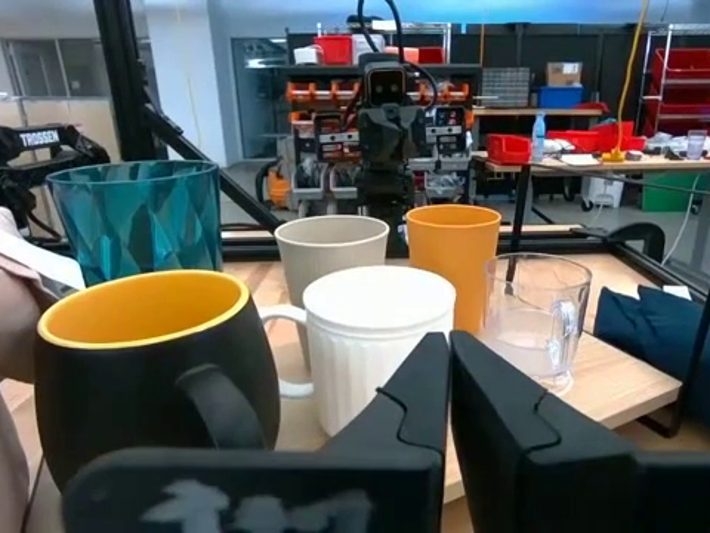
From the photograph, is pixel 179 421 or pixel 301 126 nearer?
pixel 179 421

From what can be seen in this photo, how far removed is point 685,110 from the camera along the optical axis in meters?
3.79

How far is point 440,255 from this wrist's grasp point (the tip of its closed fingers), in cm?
27.0

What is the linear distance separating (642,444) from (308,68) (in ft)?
7.26

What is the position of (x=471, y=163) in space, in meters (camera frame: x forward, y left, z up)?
(2.238, -0.555, 0.488)

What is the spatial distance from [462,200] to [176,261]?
7.037 ft

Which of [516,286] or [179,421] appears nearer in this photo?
[179,421]

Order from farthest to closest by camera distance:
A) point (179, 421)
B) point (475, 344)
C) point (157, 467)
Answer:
point (179, 421) → point (475, 344) → point (157, 467)

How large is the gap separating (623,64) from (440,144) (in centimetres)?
301.3

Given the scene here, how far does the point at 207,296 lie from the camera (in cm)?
25.8

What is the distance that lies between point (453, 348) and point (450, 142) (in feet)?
7.26

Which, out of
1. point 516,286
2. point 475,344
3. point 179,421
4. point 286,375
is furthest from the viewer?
point 286,375

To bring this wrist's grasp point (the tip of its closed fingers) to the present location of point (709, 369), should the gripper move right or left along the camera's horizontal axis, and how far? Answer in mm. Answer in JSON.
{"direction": "right", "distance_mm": 232}

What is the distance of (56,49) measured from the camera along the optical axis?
437.6cm

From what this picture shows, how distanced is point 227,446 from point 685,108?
15.752ft

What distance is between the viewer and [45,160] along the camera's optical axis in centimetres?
83.8

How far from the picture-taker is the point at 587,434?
5.8 centimetres

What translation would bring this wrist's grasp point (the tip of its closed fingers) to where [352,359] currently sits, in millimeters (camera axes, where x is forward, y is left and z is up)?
(140, 21, -28)

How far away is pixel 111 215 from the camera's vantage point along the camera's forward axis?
0.26m

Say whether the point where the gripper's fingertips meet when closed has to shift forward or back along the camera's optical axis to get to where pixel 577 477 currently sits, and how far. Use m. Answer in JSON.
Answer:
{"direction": "back", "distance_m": 0.064}

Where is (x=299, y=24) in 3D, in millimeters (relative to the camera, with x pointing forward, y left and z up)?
(4767, 535, 2378)

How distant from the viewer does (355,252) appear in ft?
1.03

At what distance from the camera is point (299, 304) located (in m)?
0.34

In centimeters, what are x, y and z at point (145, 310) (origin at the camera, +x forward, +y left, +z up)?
(25.6, 10.7, -2.3)

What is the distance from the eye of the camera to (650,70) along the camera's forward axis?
12.789ft

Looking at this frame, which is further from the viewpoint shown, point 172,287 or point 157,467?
point 172,287

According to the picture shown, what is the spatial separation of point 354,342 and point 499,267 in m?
0.17
